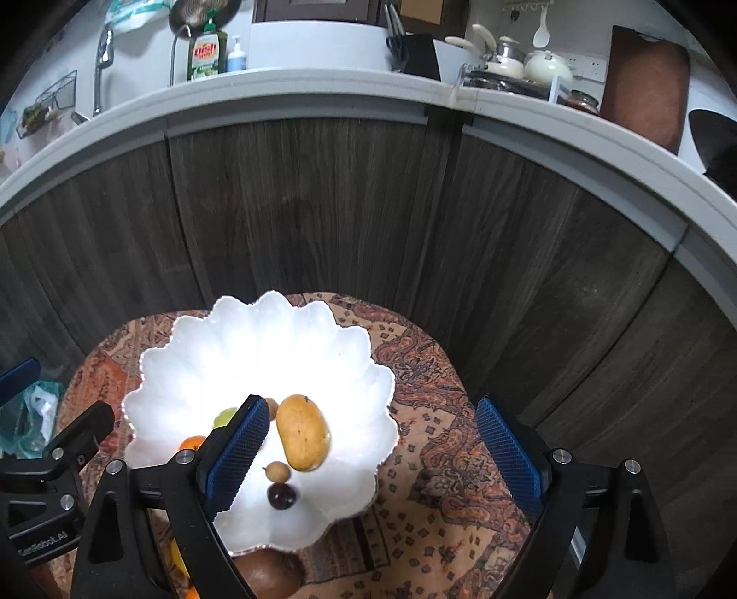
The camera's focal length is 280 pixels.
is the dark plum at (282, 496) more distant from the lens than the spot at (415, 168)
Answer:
No.
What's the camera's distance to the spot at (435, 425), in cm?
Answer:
Around 30.2 cm.
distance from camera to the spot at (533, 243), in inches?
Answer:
Around 11.4 in.
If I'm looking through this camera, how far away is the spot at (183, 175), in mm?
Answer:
Around 308 mm.
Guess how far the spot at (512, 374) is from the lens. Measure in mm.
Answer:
Around 361 mm.
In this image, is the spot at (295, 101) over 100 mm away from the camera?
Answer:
Yes.
